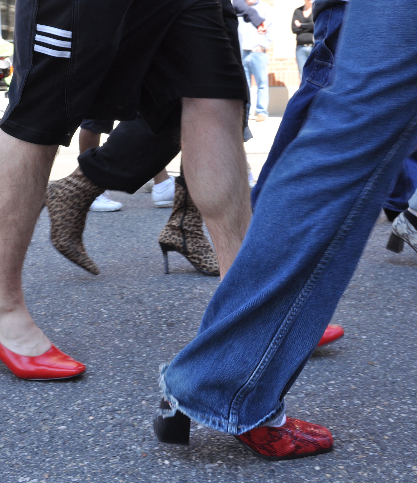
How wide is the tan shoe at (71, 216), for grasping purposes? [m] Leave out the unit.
0.09

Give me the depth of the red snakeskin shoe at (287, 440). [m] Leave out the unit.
1.64

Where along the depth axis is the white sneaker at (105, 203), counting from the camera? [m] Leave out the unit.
3.78

